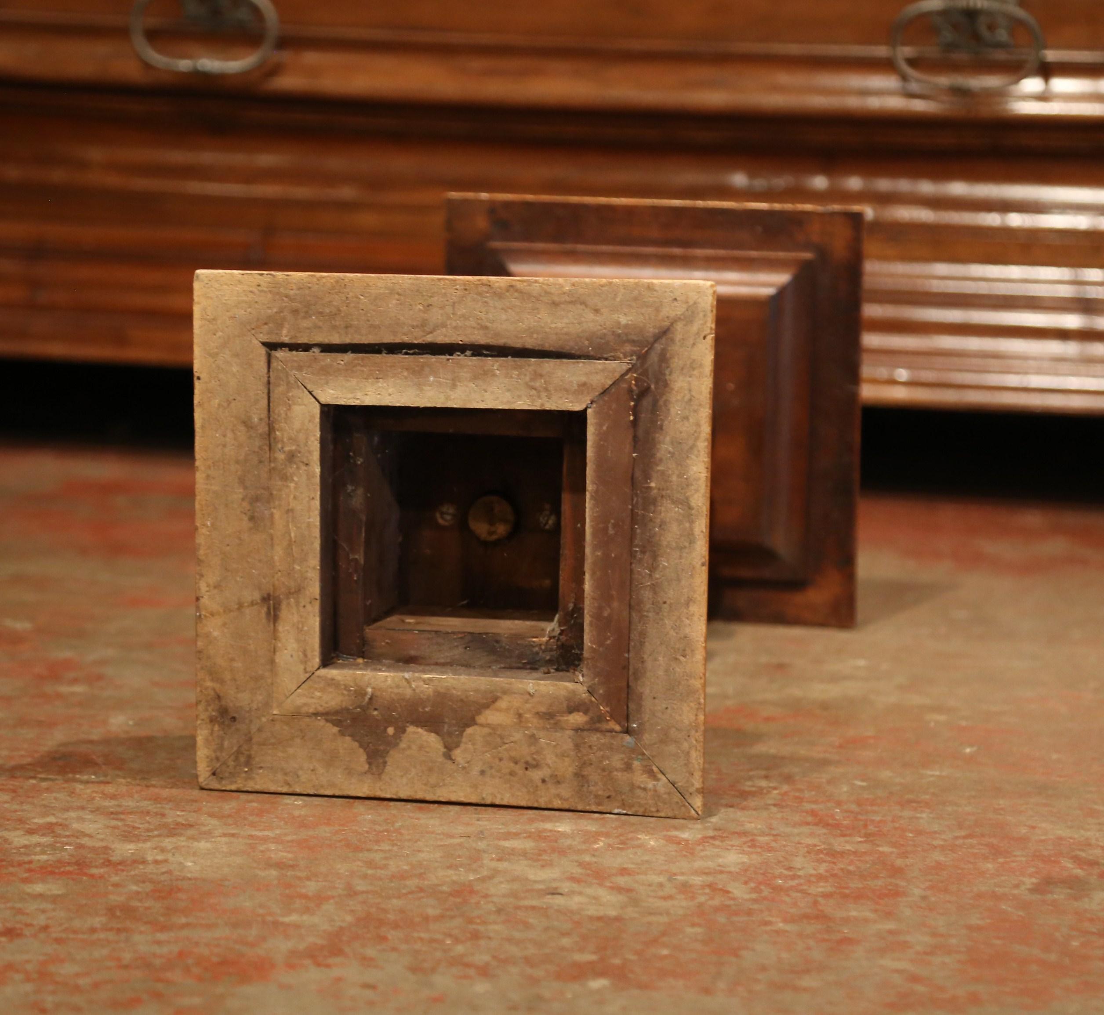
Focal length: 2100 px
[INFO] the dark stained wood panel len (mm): 260
